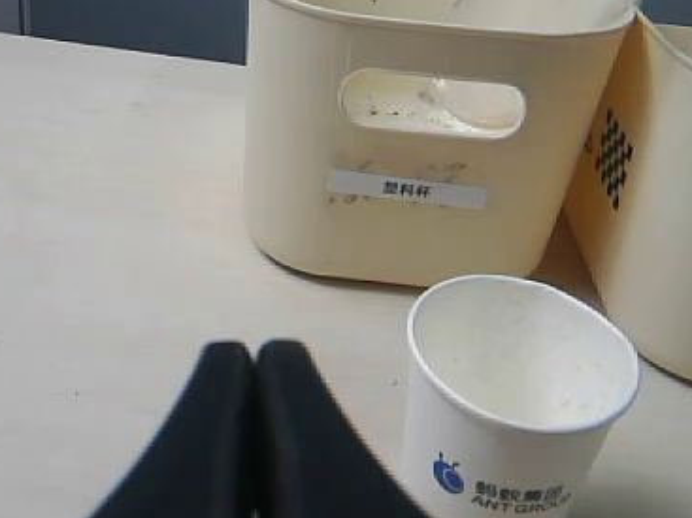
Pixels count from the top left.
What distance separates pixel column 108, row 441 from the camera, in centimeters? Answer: Pixel column 108, row 441 sits about 38.4 centimeters away.
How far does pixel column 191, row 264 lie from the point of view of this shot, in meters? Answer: That's 0.495 meters.
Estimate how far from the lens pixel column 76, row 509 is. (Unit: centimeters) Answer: Looks like 35.4 centimeters.
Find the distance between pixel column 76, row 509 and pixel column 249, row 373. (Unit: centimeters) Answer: Straight line: 27.7 centimeters.
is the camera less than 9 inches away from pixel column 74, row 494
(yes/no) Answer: No
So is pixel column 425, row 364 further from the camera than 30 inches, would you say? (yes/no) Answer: No
